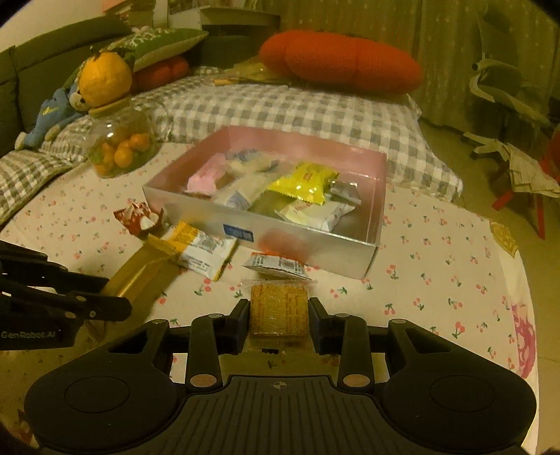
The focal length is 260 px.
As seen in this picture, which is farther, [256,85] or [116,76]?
[256,85]

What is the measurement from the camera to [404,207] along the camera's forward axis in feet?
1.036

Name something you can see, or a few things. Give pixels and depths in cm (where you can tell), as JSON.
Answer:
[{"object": "orange-white packet", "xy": [277, 264]}, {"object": "yellow-white packet", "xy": [201, 250], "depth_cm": 24.0}, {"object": "clear-wrapped brown cracker pack", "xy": [280, 306]}, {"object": "orange pillow", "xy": [343, 63], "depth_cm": 38.5}, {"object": "yellow packet", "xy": [303, 184], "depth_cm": 29.4}]

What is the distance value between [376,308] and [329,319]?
13.1 centimetres

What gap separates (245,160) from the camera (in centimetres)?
31.7

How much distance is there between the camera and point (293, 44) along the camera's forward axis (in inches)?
16.03

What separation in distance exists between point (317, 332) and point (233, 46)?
0.963m

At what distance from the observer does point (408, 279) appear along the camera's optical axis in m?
0.234

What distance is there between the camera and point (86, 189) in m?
0.358

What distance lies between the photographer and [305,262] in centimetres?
24.2

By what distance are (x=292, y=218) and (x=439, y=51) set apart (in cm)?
192.8

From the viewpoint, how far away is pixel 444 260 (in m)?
0.250

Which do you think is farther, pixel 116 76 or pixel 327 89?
pixel 327 89

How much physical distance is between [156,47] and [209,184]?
60.7 centimetres

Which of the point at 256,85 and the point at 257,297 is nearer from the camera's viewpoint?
the point at 257,297

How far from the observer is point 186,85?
0.645m

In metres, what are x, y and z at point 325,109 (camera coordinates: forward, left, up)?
(0.389, -0.073, 0.219)

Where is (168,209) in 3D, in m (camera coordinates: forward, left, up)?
(0.269, 0.125, 0.035)
